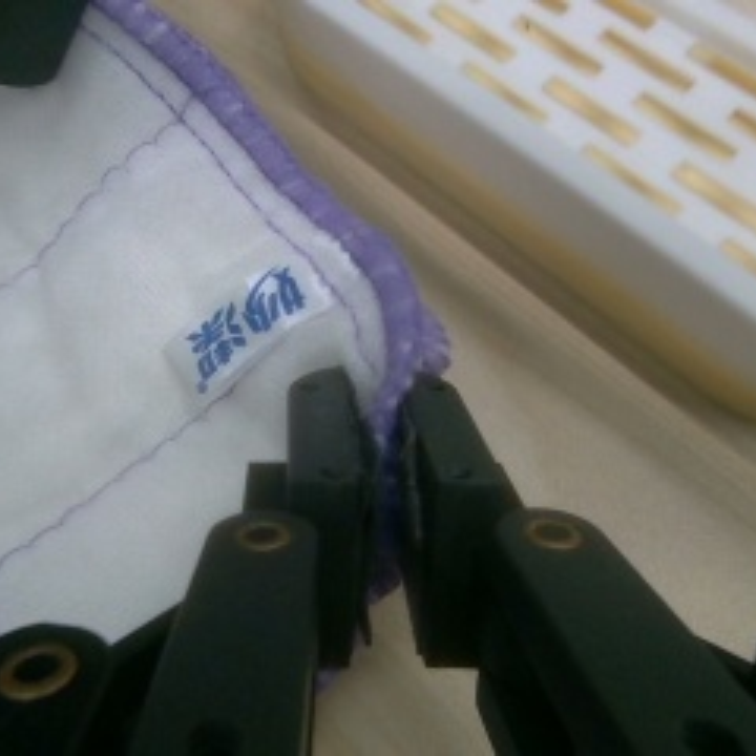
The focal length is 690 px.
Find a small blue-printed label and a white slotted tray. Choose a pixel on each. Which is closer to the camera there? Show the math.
Small blue-printed label: at (281, 294), depth ~ 10.0 cm
White slotted tray: at (741, 196), depth ~ 12.9 cm
Comparison: 10.0 < 12.9
Answer: small blue-printed label
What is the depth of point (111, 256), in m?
0.12
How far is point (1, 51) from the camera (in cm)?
9.2
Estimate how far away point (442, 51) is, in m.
0.15
